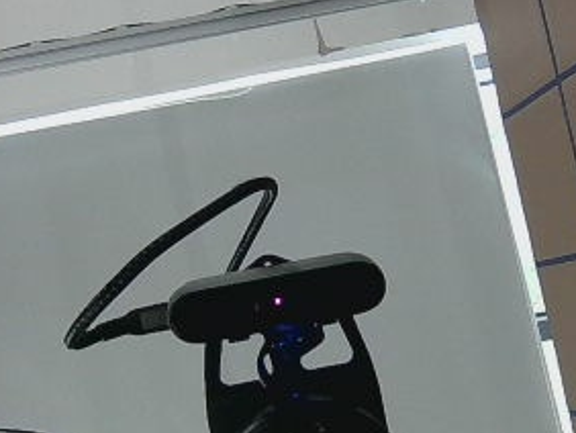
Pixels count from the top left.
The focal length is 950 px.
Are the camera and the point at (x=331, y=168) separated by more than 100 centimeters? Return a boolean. true
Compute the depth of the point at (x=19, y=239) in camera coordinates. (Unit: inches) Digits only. 100.5
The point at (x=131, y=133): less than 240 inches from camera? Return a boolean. true
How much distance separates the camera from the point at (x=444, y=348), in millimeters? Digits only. 2597
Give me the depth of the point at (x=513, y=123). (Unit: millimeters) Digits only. 1441
